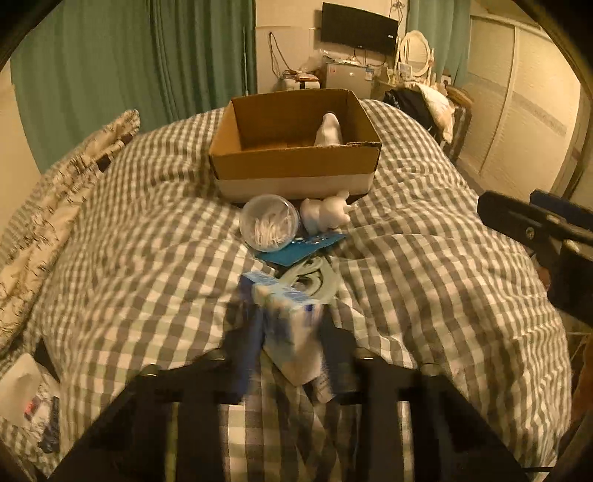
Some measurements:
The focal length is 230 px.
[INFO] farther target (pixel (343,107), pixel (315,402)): pixel (343,107)
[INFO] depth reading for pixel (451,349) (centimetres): 11.7
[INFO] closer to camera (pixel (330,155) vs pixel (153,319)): pixel (153,319)
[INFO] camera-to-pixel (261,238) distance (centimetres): 25.6
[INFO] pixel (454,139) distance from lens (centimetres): 167.1
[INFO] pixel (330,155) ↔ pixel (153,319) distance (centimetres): 24.6
